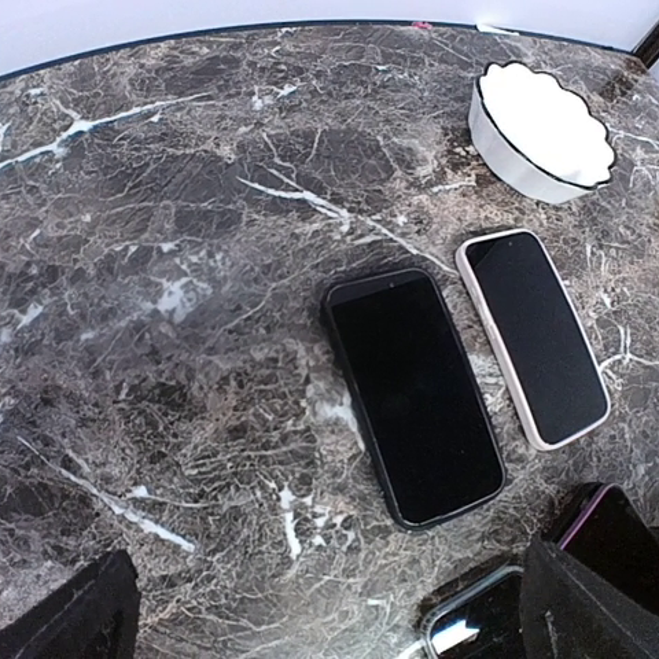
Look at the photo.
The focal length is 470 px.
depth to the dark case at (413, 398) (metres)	0.262
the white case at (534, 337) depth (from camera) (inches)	11.5
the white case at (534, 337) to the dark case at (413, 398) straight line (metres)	0.101
